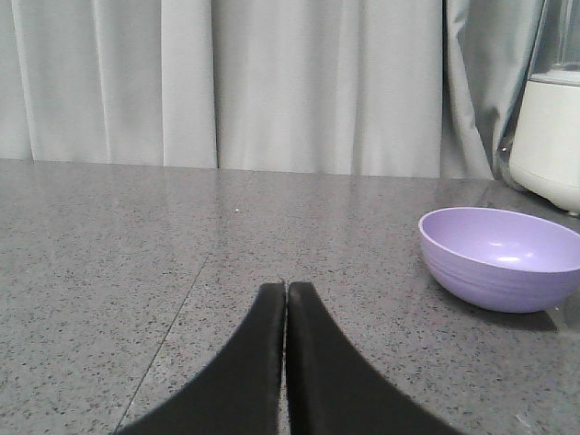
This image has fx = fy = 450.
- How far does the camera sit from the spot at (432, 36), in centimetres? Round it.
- 70cm
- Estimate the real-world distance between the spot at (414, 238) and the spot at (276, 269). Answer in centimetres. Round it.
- 18cm
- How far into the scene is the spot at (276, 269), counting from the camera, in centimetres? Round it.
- 44cm
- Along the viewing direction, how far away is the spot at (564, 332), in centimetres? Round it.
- 36cm
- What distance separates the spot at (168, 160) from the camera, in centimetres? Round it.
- 79cm
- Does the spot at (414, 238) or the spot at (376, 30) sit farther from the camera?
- the spot at (376, 30)
